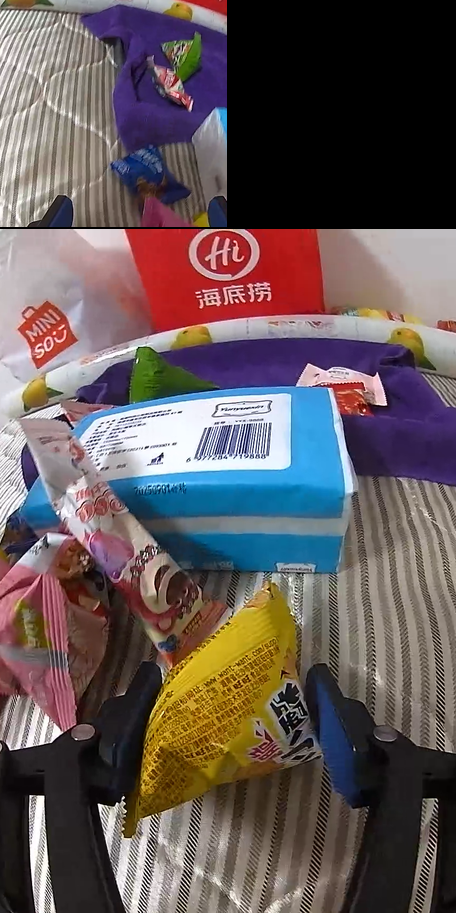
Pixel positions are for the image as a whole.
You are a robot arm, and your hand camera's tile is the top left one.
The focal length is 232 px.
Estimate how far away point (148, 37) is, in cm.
33.1
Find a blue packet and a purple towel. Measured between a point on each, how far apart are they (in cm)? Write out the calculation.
Blue packet: at (144, 171), depth ≈ 20.4 cm
Purple towel: at (156, 111), depth ≈ 21.5 cm
Difference in the image plane ≈ 5.6 cm
Depth difference = 21.5 − 20.4 = 1.1 cm
Total distance = √(difference in the image plane² + depth difference²) = √(5.6² + 1.1²) = 5.7 cm
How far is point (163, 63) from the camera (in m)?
0.313
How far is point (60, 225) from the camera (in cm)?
9.0
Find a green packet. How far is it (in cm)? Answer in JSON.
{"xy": [182, 52], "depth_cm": 28.0}
